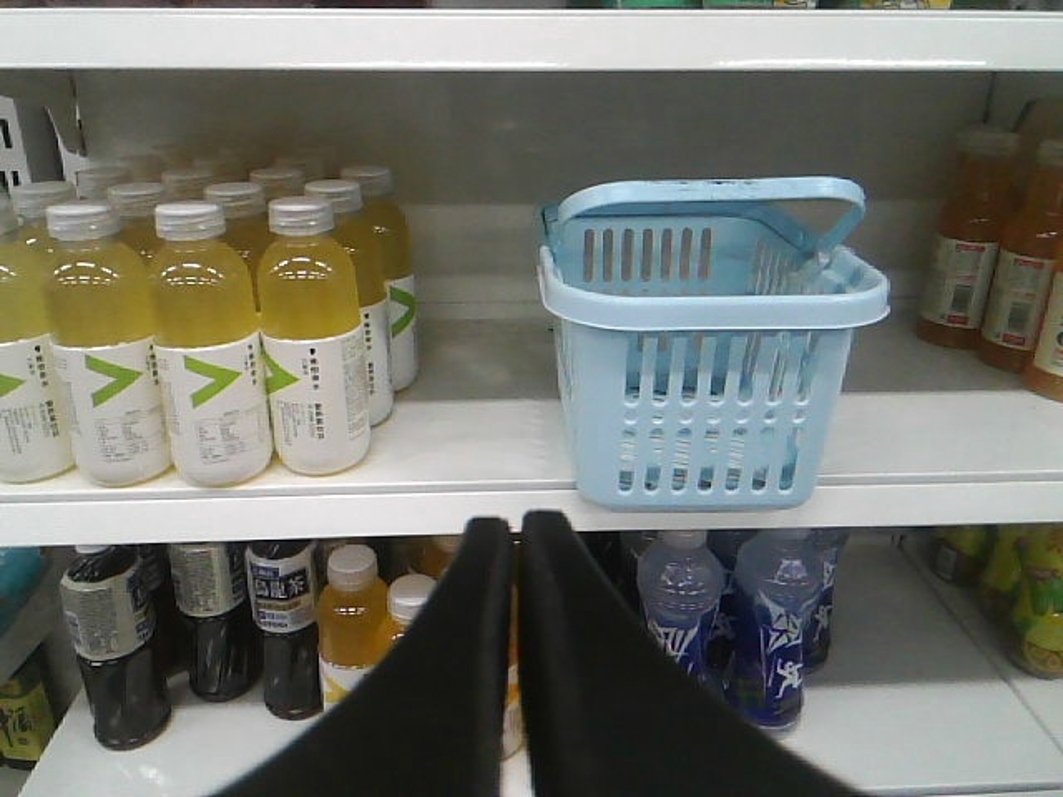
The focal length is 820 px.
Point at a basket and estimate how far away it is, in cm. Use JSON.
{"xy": [706, 308], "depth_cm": 43.8}
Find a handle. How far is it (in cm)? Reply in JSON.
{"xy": [592, 200], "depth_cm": 44.6}
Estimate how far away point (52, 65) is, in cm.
42.6
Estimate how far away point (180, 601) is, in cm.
72.6
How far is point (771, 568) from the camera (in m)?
0.68
